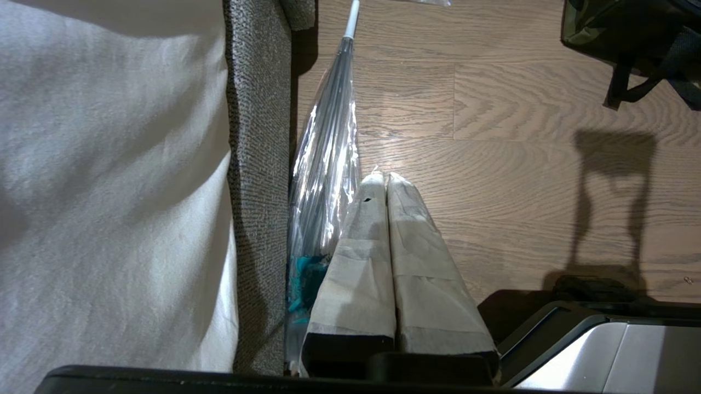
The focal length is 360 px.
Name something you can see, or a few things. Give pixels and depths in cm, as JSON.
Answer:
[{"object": "sofa", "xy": [257, 163], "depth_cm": 32.9}, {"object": "wrapped umbrella", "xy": [323, 163], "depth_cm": 56.1}]

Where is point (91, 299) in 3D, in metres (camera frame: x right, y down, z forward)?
(-0.104, 0.040, 0.144)

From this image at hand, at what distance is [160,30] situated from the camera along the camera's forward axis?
0.180 meters

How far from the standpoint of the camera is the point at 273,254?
386 millimetres

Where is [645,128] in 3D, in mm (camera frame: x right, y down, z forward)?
(489, -120, 583)

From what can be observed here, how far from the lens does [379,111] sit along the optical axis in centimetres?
59.7

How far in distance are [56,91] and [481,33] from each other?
0.617 metres

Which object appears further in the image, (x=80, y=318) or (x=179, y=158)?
(x=179, y=158)

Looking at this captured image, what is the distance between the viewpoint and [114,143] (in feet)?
0.499

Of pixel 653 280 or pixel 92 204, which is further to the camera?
pixel 653 280

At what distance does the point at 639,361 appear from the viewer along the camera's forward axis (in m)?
0.381

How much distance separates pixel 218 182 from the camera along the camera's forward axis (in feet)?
0.795

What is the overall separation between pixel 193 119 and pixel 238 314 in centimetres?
16.3

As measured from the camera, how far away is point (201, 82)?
0.219 metres

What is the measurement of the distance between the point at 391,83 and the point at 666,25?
0.375 metres

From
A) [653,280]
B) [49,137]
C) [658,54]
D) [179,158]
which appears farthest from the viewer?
[653,280]

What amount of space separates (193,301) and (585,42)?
0.669m

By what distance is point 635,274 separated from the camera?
58.1cm
